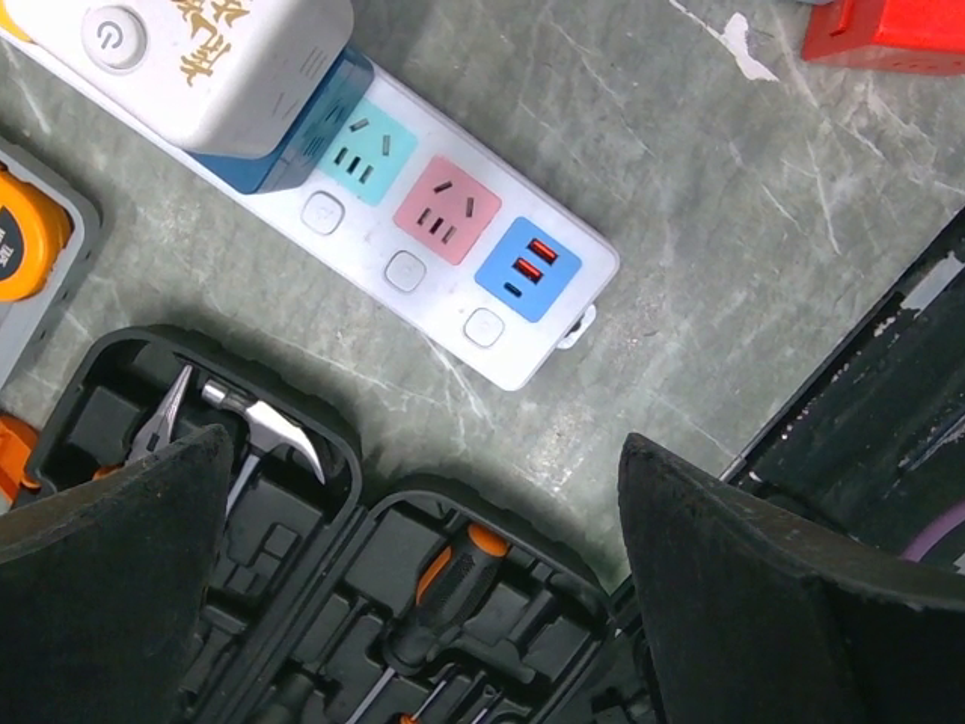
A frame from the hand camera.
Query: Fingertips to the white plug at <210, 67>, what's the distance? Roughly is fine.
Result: Roughly 10 cm.
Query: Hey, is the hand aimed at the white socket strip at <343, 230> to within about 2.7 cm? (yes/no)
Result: No.
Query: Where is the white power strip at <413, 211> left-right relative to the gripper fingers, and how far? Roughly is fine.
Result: 1 cm left.
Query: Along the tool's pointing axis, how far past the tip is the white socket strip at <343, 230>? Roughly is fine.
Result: Roughly 14 cm.
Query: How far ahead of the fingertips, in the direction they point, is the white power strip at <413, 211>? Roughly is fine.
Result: Roughly 14 cm.
